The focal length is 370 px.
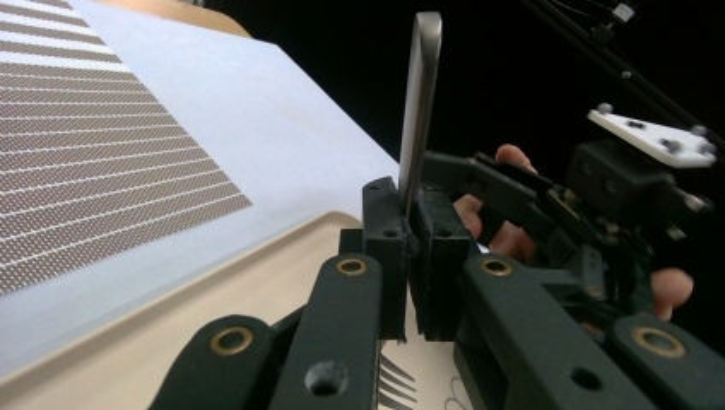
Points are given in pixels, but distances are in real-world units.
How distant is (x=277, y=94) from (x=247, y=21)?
103.3 centimetres

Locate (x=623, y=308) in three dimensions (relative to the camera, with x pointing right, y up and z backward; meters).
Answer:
(0.118, -0.047, -0.167)

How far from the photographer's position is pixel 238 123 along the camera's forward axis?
34.9cm

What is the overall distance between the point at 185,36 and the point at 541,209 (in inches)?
15.75

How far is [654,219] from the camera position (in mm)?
191

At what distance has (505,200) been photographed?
0.226m

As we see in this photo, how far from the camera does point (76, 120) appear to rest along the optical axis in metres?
0.231

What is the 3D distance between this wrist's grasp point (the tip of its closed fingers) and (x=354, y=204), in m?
0.267

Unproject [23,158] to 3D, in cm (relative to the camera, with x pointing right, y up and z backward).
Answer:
(-17.8, 2.5, -19.3)

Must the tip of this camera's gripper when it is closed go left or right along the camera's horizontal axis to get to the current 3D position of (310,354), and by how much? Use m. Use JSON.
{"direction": "left", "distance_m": 0.017}

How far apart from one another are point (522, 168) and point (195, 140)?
0.242 meters

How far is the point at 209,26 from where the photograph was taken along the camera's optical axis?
1.641 ft

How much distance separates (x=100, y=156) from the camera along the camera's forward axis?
0.224 meters

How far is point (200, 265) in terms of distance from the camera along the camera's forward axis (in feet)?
0.708

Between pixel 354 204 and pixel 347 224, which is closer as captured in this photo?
pixel 347 224

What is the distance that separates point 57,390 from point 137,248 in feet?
0.256

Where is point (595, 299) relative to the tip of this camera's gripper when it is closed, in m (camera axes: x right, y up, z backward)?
(0.090, -0.033, -0.044)

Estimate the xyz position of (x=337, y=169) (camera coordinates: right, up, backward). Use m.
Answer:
(-0.027, 0.038, -0.407)

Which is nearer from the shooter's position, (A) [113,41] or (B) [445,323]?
(B) [445,323]

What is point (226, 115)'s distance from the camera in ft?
1.139

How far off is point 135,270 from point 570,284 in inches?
8.09

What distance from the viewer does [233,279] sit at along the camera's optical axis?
0.711 ft

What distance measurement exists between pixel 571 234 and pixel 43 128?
0.304 meters

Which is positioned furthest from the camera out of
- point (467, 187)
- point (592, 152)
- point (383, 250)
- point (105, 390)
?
point (467, 187)

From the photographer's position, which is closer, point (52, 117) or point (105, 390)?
point (105, 390)

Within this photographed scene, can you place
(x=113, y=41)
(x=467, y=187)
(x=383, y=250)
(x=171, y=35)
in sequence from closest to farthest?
(x=383, y=250) → (x=467, y=187) → (x=113, y=41) → (x=171, y=35)

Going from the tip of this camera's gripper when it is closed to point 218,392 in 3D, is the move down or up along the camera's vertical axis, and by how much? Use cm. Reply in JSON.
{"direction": "down", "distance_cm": 1.7}
